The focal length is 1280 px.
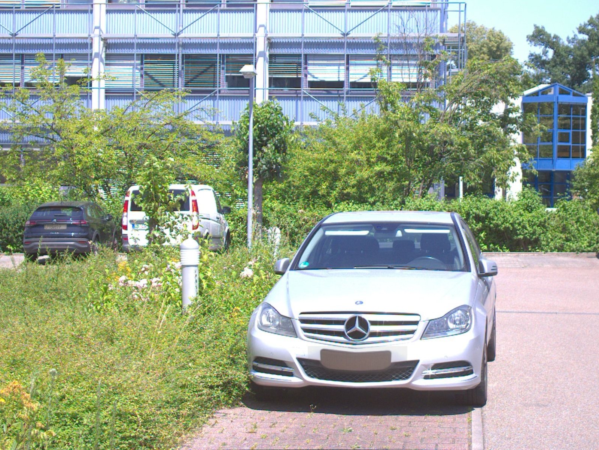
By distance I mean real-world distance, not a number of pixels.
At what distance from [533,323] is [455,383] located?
7.46 metres

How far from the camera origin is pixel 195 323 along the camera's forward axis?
10.7m

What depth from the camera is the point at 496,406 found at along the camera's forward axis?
9.55m

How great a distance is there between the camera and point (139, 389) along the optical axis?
771cm

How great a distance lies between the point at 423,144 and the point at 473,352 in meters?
25.5

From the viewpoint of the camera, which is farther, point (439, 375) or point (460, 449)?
point (439, 375)

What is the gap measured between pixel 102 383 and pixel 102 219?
77.1ft

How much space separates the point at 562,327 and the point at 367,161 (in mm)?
19886

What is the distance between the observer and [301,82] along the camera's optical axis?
52.0 metres

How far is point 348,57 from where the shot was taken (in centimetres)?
4570

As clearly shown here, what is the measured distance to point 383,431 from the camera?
8.63 meters

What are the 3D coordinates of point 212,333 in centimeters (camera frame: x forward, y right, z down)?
(1065, -72, 89)

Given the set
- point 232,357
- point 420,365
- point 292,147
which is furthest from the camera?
point 292,147

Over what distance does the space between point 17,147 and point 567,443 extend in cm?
4138

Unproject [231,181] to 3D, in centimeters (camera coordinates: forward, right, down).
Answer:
(3804, -202, -129)

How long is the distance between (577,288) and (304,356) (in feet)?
48.4

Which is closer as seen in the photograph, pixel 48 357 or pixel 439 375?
pixel 48 357

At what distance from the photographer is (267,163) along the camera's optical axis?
31402mm

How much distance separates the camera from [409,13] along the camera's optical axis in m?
45.3

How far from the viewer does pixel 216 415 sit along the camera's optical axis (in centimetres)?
898

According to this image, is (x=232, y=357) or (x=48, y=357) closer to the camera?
(x=48, y=357)

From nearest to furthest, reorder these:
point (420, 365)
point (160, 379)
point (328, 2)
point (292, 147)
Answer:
point (160, 379)
point (420, 365)
point (292, 147)
point (328, 2)

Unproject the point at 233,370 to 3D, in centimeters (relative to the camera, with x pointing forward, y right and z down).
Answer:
(967, -49, 109)
